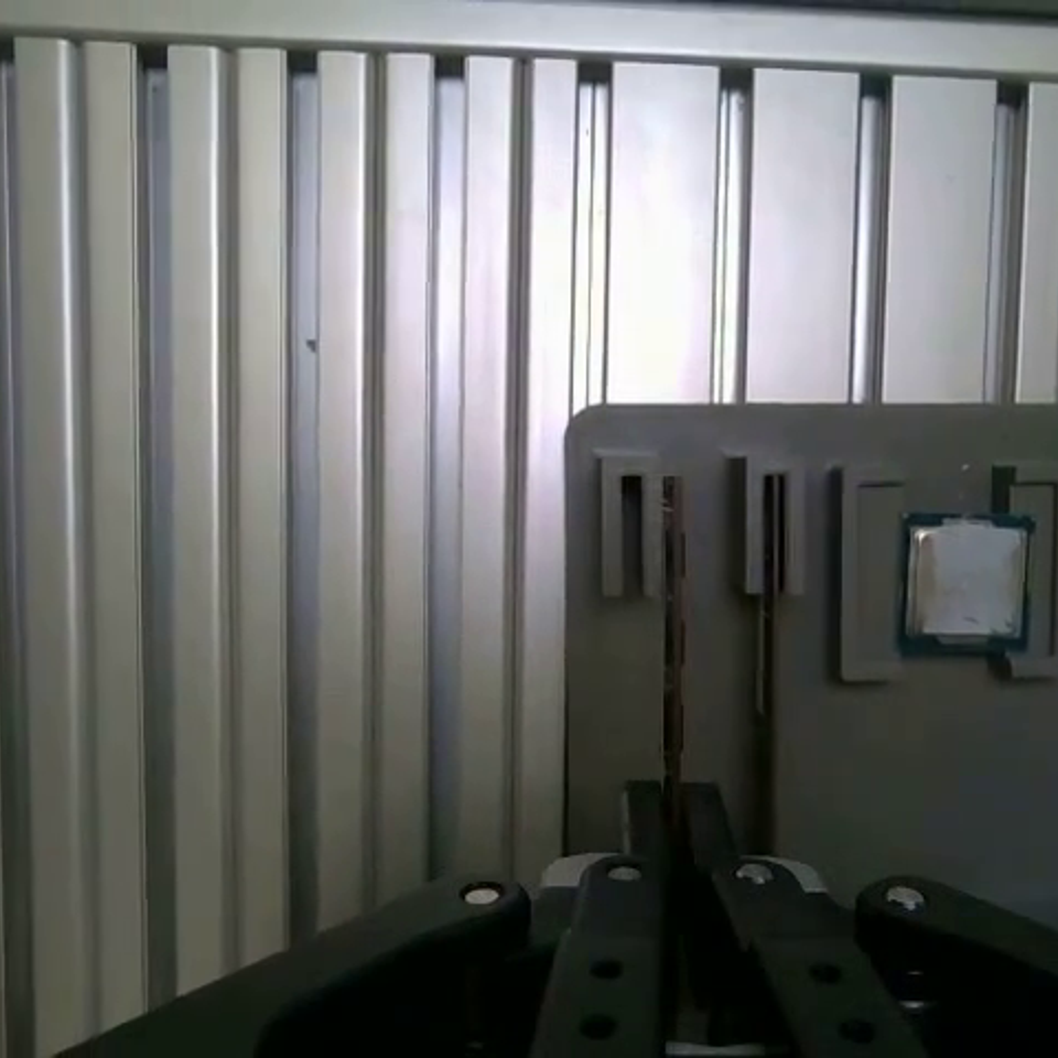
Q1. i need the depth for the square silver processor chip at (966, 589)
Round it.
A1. 23 cm

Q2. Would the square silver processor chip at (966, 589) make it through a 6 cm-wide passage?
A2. Yes

